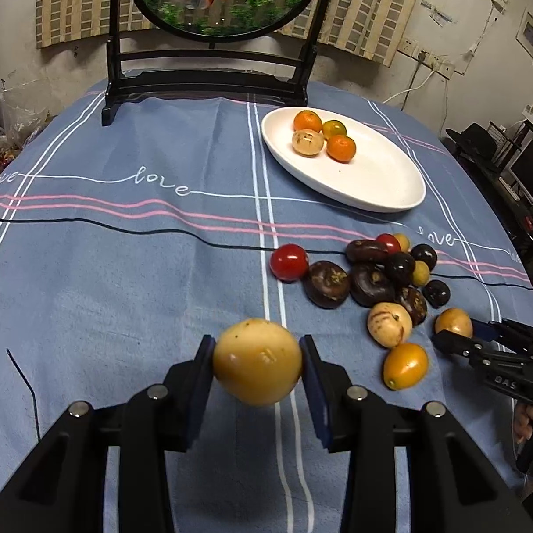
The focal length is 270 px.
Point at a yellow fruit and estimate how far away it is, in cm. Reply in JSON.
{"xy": [257, 357], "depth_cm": 9.9}
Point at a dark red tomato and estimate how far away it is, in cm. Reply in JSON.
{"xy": [289, 262], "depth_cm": 22.4}
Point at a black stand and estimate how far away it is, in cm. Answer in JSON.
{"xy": [213, 82], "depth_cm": 39.2}
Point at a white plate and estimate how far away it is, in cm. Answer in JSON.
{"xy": [381, 179], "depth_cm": 35.7}
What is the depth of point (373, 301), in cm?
22.6
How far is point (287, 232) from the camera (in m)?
0.270
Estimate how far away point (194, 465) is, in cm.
14.0
